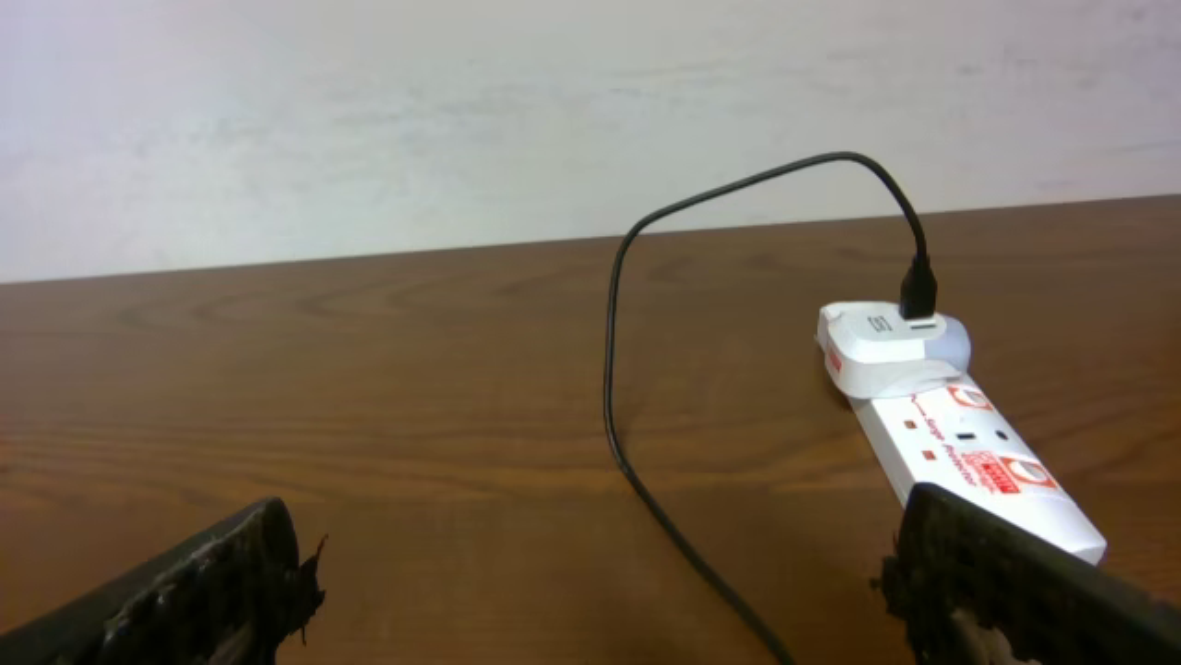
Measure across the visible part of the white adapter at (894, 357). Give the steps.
True size: about 5.2 cm
Edges: (894, 303), (894, 396)
Apparent size = 396 - 303 = 93 px
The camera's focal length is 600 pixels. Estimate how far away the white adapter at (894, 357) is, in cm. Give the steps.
Depth = focal length * true size / apparent size = 600 * 5.2 / 93 = 33.5 cm
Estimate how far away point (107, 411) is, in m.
0.45
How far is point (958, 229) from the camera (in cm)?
52.2
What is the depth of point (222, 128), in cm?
59.0
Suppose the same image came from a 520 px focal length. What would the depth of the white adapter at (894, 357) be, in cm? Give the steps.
Depth = focal length * true size / apparent size = 520 * 5.2 / 93 = 29.1 cm
